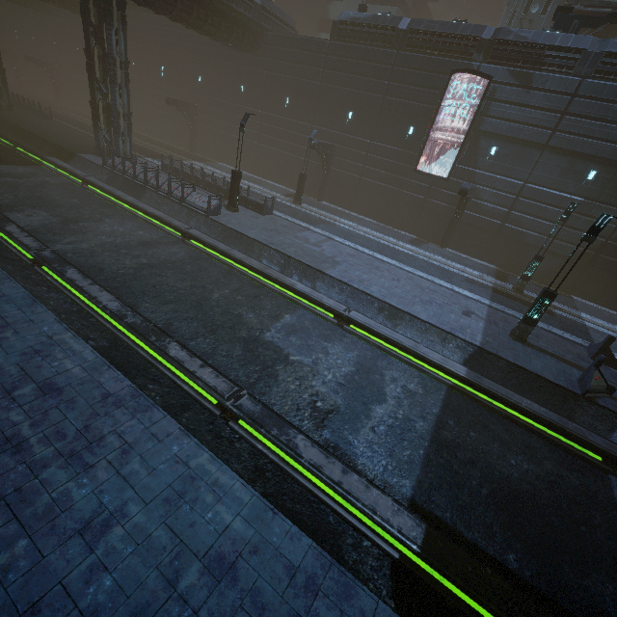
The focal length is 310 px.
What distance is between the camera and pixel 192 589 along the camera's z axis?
4.36 m

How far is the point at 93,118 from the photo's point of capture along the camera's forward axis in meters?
22.7

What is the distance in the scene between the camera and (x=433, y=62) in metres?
21.8

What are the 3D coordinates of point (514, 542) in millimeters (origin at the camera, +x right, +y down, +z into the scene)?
(4746, 5391, 7113)

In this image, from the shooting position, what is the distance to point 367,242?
70.0 ft

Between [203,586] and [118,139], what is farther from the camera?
[118,139]

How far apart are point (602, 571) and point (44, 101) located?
6755 cm

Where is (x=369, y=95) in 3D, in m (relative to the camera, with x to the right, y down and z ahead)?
(4.90, -17.00, 24.67)

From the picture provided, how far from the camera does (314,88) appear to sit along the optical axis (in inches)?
1053

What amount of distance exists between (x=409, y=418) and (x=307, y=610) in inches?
242

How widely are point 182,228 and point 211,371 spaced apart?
436 inches

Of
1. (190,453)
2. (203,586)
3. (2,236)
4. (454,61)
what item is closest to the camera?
(203,586)

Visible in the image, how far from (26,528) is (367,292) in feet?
41.3

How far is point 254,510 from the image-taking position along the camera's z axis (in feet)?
17.7

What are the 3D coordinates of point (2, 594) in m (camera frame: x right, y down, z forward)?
(-3.88, 3.62, 3.91)

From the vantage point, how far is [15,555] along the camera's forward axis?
423 cm

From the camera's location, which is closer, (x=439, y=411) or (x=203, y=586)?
(x=203, y=586)

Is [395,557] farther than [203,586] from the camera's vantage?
Yes

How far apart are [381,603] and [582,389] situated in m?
11.0

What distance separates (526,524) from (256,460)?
22.3ft

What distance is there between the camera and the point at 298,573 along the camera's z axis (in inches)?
189

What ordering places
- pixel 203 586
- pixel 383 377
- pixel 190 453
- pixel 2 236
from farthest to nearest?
1. pixel 2 236
2. pixel 383 377
3. pixel 190 453
4. pixel 203 586

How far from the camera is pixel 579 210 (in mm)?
20297
